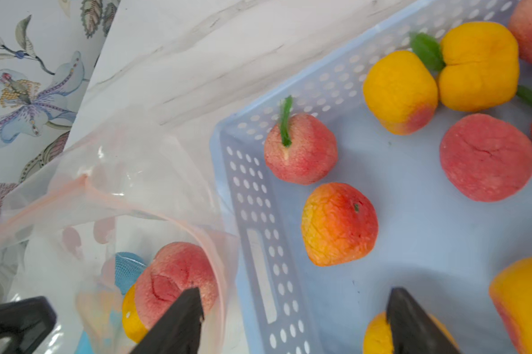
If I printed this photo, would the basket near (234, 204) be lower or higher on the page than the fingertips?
higher

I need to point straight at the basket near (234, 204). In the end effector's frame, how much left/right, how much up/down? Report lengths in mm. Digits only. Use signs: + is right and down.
(-49, 72)

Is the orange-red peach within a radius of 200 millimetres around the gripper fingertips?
yes

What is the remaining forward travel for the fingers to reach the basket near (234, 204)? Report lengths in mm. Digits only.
139

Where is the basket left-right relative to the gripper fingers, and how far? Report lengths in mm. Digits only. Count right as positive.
-49

